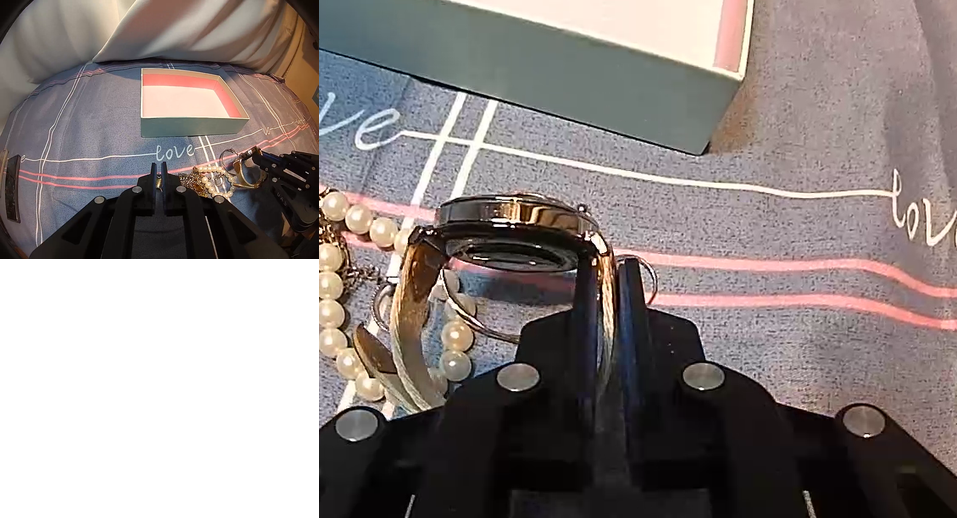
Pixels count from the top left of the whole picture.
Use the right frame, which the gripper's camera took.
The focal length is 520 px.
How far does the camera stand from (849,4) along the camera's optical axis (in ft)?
0.752

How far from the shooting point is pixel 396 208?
0.541 feet

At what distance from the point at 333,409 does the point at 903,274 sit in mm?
197

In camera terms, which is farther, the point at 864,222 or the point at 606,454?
the point at 864,222

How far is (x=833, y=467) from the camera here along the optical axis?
6.9 cm

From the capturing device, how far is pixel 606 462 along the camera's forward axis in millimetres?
142

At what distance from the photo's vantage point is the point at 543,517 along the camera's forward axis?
0.136 metres

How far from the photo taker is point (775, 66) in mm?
209

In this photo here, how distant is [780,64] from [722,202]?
76 millimetres

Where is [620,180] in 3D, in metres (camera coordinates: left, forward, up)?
(0.006, 0.182, 0.028)

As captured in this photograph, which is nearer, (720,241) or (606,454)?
(606,454)

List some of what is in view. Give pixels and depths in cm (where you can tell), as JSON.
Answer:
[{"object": "pearl bracelet", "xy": [334, 288]}, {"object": "cream watch", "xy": [512, 224], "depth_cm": 10.8}]

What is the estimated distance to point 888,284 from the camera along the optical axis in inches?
6.81

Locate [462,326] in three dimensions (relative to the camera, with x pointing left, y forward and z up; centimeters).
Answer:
(5.2, 15.0, -2.2)

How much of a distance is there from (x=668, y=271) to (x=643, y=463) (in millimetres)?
104

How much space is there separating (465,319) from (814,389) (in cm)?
10.9

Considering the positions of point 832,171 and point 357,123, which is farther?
point 832,171

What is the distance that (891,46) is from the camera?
22.1 cm
